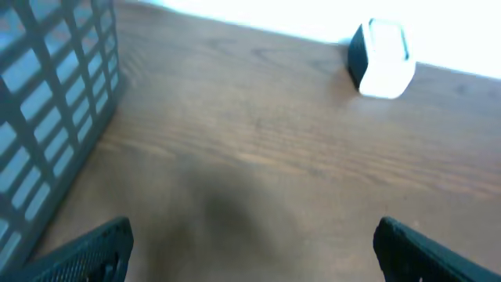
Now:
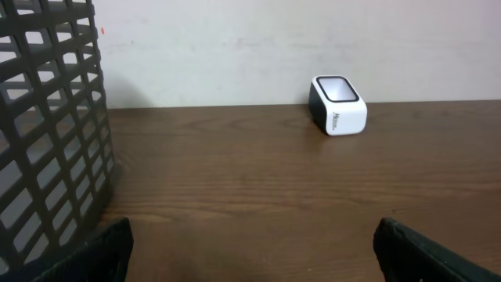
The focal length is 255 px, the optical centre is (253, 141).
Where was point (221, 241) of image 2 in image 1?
[225, 192]
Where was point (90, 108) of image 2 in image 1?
[92, 11]
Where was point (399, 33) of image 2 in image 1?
out of view
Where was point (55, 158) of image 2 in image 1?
[44, 82]
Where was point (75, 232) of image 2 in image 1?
[71, 159]
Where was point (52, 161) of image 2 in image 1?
[40, 86]
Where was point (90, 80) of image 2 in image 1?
out of view
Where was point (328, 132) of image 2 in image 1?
[361, 90]
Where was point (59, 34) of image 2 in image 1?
out of view
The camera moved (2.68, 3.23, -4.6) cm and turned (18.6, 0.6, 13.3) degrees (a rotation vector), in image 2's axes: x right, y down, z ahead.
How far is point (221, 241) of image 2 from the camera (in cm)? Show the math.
Match in image 1: (225, 192)
Lens distortion: small
Corrected for the turn = (225, 192) rotated by (-18.6, -0.6, -13.3) degrees = (243, 294)
Shift in y = 294 - 241 = 53 px
Pixels from centre = 294 - 141 = 153 px
Depth = (focal length * move down - pixels from centre * move ahead) / shift = (255 * 3.23 - 153 * (-4.6)) / 53 = (823.65 - (-703.8)) / 53 = 1527.45 / 53 = 28.8 cm
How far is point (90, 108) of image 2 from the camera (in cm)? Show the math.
Match in image 1: (92, 11)
Lens distortion: small
Corrected for the turn = (92, 11) rotated by (-18.6, -0.6, -13.3) degrees = (87, 138)
Shift in y = 138 - 108 = 30 px
Pixels from centre = 138 - 141 = -3 px
Depth = (focal length * move down - pixels from centre * move ahead) / shift = (255 * 3.23 - (-3) * (-4.6)) / 30 = (823.65 - 13.8) / 30 = 809.85 / 30 = 27.0 cm
